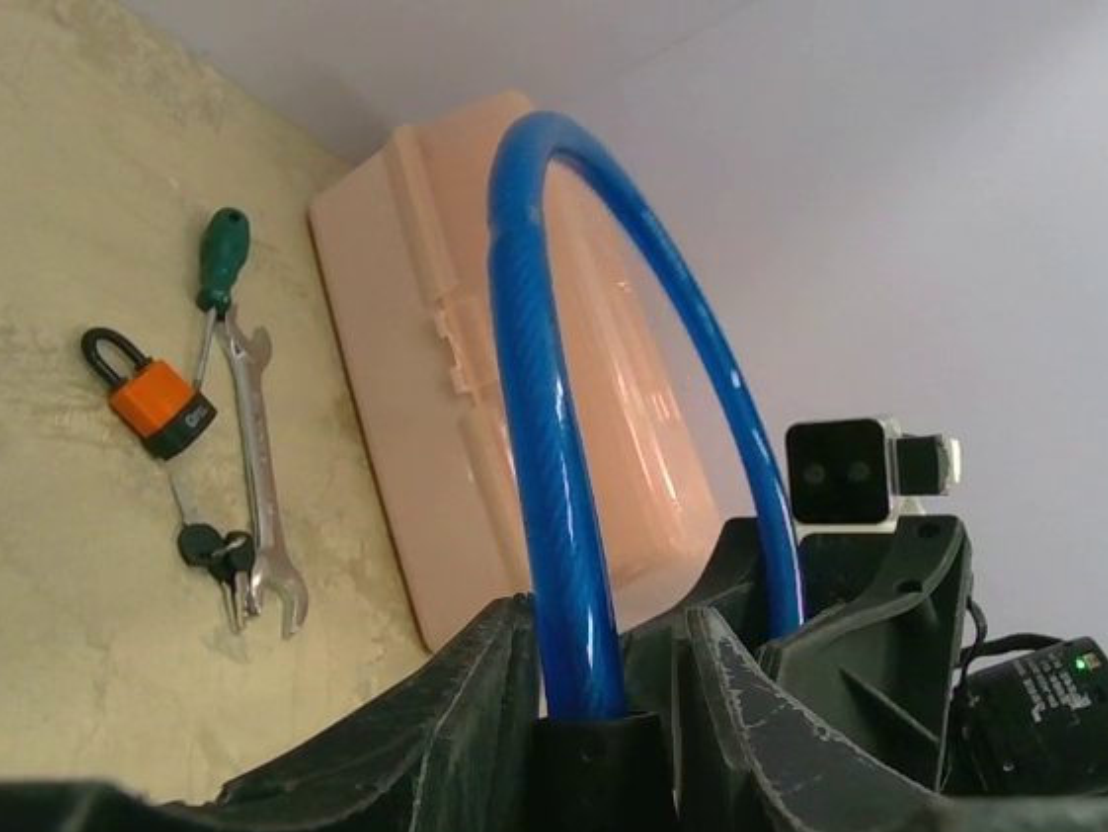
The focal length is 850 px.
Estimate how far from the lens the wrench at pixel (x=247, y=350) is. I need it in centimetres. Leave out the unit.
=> 55.7
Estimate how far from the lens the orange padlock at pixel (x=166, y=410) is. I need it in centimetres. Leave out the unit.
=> 44.6
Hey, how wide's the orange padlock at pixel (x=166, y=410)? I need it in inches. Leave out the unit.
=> 1.4
